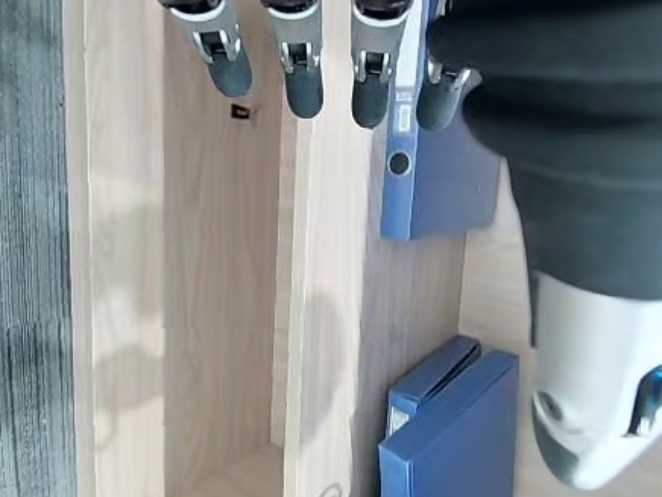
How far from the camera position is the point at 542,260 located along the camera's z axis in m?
0.069

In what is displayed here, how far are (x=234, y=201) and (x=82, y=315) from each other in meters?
0.277

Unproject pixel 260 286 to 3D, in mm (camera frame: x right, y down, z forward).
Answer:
(-126, 67, 858)

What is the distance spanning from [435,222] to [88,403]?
534 millimetres

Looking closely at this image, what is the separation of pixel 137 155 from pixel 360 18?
22.98 inches

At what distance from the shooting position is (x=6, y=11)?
1.828 feet

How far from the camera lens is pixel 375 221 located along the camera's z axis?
478 millimetres

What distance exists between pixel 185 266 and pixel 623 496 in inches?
25.69

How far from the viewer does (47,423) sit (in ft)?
2.239

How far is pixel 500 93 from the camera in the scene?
0.206ft

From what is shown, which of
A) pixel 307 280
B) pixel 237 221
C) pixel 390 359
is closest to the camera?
pixel 307 280

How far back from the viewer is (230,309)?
812 mm

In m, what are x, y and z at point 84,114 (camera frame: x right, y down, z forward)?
(-0.307, -0.167, 0.591)

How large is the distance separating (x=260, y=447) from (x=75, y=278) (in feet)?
1.578

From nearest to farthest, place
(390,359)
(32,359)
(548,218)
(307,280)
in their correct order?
(548,218) → (307,280) → (390,359) → (32,359)

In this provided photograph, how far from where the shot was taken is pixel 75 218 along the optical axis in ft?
2.090

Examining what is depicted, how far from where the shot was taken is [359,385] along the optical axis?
19.73 inches

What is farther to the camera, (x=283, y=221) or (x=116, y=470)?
(x=283, y=221)

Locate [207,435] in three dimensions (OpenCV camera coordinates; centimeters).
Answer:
(-20.9, 31.6, 82.0)

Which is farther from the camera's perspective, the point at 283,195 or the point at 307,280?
the point at 283,195

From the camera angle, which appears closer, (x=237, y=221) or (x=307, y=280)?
(x=307, y=280)

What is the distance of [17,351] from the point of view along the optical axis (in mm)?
635

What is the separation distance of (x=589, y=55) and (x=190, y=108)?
709mm
